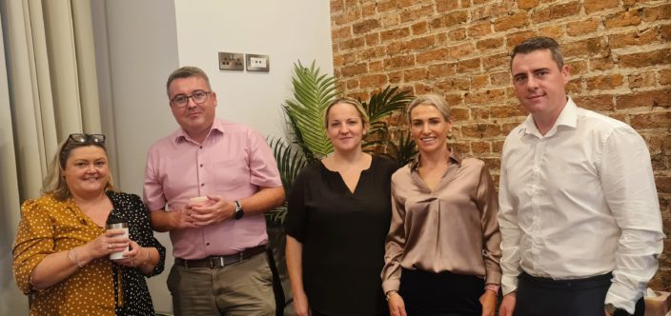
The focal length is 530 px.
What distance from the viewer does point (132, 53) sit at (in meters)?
3.09

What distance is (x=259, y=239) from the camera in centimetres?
235

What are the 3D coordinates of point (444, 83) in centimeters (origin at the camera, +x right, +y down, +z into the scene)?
(63, -43, 304)

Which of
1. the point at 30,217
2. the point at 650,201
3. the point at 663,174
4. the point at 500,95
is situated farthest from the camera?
the point at 500,95

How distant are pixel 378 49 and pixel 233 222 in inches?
65.4

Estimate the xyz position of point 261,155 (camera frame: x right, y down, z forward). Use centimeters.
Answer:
(-33, -1, 235)

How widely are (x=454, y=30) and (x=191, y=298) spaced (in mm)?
1968

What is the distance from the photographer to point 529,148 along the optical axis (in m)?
1.83

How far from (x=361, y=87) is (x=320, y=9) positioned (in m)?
0.63

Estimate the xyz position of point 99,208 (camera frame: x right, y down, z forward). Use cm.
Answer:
(-92, 20, 205)

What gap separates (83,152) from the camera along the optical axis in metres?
1.99

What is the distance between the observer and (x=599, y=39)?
2414 mm

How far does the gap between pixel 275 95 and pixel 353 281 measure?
1.65 metres

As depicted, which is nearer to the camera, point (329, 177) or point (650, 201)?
point (650, 201)

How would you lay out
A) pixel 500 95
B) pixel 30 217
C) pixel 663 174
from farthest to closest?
pixel 500 95, pixel 663 174, pixel 30 217

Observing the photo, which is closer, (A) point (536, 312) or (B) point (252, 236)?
(A) point (536, 312)

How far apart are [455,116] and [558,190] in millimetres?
1355

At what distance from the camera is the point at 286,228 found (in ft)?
7.30

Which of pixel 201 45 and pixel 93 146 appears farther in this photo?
pixel 201 45

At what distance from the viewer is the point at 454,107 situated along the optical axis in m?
3.01

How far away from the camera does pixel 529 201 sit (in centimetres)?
179

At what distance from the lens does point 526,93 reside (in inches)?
68.1

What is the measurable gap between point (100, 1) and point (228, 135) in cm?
152
